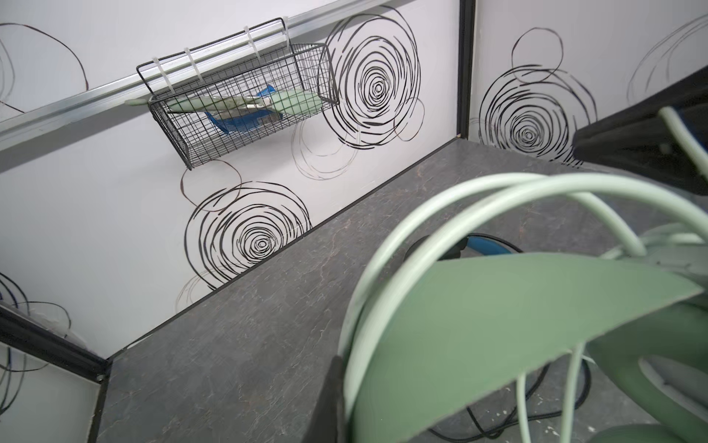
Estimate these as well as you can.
> How far is point (313, 183) to point (539, 98)? (in centimetres) Answer in a sentence.
That's roughly 63.7 cm.
> Determine whether point (539, 98) or point (224, 375) is closer to the camera. Answer in a sentence.
It looks like point (224, 375) is nearer.
> Would point (313, 183) be more than 160 cm from the camera in this shot?
No
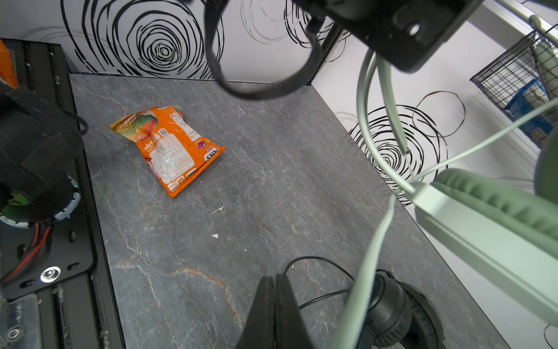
> How far is point (176, 56) to point (401, 301)? (in centimetres) Answer in a sentence.
That's roughly 67.1 cm.
> Determine whether point (94, 87) or point (401, 301) is closer to the camera. Answer in a sentence.
It looks like point (401, 301) is nearer.
> Would point (176, 56) be more than 100 cm from the camera in this shot?
No
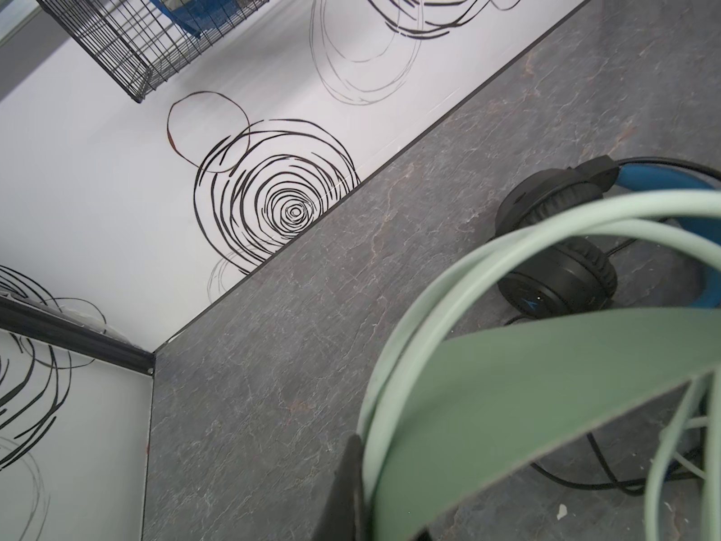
> How far is point (376, 491) to point (327, 521)? (in centimetres) Answer in a sentence.
That's roughly 1.2 cm.
> Determine whether point (376, 491) or point (454, 185) is closer to the camera. Answer in a sentence.
It looks like point (376, 491) is nearer.
> Would point (15, 245) be more than 20 cm from the camera in this shot?
Yes
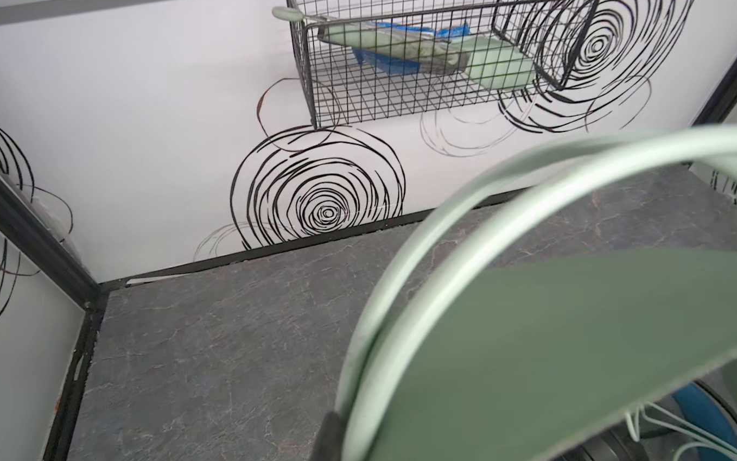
> How far is point (629, 258) to point (339, 403)? (in centimetres) Answer in a sentence.
That's roughly 7.7 cm.
> Determine whether point (367, 207) or point (629, 258) is closer to the camera. Answer in a sentence.
It looks like point (629, 258) is nearer.
> Would point (273, 151) be more than 100 cm from the camera in this shot?
No
